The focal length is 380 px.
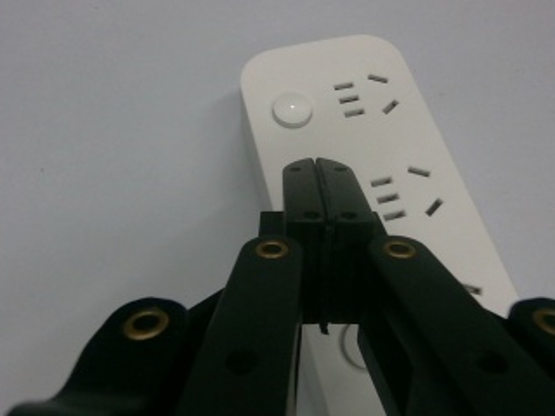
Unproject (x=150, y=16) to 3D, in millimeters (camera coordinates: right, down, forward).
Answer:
(-68, -103, 203)

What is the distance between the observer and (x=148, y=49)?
192 mm

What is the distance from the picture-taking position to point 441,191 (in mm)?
129

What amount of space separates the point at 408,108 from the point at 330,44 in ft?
0.139

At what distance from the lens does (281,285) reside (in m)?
0.066

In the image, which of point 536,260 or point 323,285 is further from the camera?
point 536,260

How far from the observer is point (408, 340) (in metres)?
0.060

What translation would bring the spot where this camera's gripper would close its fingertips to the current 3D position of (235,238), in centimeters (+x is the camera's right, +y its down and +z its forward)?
(-2.5, 1.7, 4.4)

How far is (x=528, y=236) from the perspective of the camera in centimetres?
15.5

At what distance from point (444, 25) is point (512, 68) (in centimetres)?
4.2

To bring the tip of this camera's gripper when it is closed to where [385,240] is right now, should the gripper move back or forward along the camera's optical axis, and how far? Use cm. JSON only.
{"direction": "back", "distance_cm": 2.8}

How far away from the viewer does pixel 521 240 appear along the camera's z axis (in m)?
0.154

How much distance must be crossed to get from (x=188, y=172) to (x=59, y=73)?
88mm

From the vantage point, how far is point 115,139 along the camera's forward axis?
170 mm

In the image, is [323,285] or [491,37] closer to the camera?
[323,285]

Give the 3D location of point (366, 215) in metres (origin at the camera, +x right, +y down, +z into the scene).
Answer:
(0.020, 0.002, 0.083)

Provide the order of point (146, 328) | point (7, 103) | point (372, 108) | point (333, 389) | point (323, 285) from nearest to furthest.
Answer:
point (146, 328)
point (323, 285)
point (333, 389)
point (372, 108)
point (7, 103)

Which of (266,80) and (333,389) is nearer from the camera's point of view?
(333,389)

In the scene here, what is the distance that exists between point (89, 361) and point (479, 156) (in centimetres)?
17.2

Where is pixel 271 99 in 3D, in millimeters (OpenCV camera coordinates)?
(-2, -41, 144)

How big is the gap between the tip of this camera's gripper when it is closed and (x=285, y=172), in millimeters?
8

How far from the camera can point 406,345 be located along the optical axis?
6.1 cm

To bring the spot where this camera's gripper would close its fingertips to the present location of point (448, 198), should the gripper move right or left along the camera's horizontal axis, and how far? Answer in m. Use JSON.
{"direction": "right", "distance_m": 0.051}

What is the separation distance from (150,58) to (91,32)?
0.038 m

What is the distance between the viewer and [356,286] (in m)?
0.084

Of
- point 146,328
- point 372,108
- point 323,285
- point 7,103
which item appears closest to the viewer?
point 146,328

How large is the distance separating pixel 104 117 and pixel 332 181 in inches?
4.97
